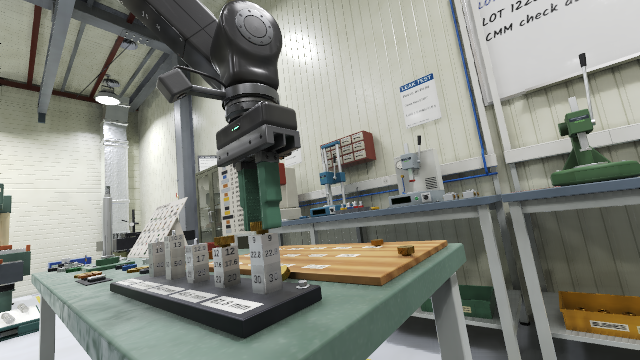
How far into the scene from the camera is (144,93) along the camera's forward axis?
21.071ft

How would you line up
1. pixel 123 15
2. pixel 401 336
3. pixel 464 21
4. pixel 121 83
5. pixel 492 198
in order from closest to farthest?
pixel 492 198, pixel 401 336, pixel 464 21, pixel 123 15, pixel 121 83

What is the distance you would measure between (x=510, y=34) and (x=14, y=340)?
17.090ft

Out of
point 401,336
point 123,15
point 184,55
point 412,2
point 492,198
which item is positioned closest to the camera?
point 184,55

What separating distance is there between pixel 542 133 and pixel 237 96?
2118 millimetres

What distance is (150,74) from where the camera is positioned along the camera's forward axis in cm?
603.8

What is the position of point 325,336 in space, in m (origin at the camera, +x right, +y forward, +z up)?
(0.004, 0.198, -0.119)

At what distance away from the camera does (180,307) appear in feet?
0.934

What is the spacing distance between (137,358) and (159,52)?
6722mm

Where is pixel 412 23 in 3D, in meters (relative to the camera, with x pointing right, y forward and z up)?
(0.819, 2.296, 1.386)

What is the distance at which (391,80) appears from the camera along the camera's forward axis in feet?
7.916

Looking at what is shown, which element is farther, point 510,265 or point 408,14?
point 408,14

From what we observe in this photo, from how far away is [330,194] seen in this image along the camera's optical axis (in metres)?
2.467

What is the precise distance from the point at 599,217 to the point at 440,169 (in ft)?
3.031

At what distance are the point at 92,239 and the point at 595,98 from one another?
8.659 m

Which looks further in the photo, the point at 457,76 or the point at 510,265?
the point at 457,76

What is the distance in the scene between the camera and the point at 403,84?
7.666ft

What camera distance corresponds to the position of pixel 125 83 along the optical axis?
6326 mm

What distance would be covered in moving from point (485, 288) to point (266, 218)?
178.2 centimetres

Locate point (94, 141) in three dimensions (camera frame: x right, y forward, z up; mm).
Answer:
(-5691, 6546, 972)

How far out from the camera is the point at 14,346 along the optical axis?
2444 mm

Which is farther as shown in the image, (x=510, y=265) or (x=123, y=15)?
(x=123, y=15)

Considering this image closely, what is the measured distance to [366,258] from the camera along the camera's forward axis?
1.419 ft
